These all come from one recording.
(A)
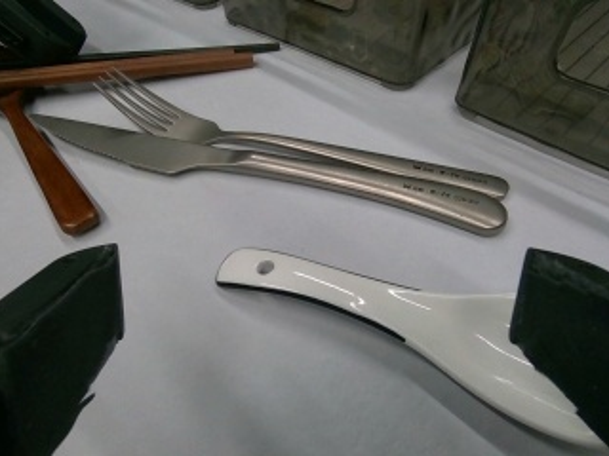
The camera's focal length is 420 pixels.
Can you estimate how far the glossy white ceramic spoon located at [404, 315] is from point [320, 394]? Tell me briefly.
Close to 36 millimetres.

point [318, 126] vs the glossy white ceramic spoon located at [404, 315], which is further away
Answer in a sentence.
Point [318, 126] is deeper.

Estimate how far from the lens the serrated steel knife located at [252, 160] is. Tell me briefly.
Estimated at 182 millimetres.

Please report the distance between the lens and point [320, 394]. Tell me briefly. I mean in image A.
Estimated at 122 millimetres.

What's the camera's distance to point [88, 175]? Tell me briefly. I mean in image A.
Roughly 187 millimetres from the viewpoint.

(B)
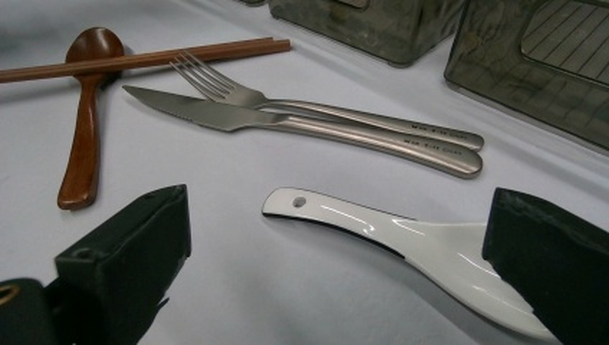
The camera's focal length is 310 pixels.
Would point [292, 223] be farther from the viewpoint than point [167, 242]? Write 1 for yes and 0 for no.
1

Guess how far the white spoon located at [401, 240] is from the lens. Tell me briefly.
Estimated at 130 millimetres.

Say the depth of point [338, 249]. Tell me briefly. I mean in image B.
Approximately 134 millimetres.

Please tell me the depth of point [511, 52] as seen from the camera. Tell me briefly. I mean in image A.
173 millimetres, roughly.

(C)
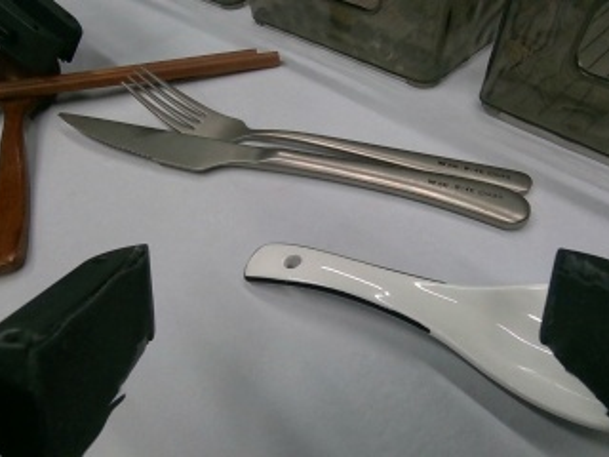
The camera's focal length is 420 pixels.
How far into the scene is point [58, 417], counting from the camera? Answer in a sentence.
That's 57 millimetres.

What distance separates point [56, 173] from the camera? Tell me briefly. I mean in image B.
Maybe 180 millimetres.

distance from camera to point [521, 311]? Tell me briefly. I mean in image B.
109 millimetres or so.

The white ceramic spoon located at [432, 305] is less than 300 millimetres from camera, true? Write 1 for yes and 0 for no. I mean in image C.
1

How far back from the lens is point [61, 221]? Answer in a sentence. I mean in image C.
It's 178 millimetres away.

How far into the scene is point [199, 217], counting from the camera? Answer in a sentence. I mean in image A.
That's 168 millimetres.

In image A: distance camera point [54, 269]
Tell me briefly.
Depth: 68 millimetres.

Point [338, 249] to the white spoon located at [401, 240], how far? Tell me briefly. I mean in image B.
approx 27 millimetres

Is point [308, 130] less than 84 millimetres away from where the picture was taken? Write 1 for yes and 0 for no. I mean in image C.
0

